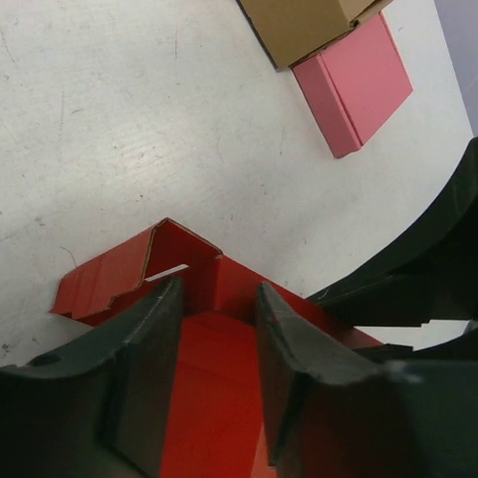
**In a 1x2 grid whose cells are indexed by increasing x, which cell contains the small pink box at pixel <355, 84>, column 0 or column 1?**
column 1

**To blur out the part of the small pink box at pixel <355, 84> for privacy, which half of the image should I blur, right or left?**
right

